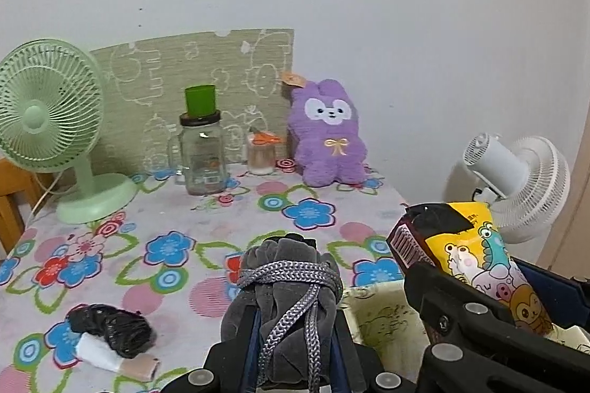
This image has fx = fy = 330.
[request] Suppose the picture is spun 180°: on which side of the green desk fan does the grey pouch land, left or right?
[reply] left
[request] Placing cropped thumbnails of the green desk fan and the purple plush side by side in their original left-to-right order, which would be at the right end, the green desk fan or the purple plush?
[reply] the purple plush
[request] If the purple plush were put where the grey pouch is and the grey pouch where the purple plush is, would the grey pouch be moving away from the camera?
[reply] yes
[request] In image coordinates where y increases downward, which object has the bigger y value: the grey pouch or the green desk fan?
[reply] the grey pouch
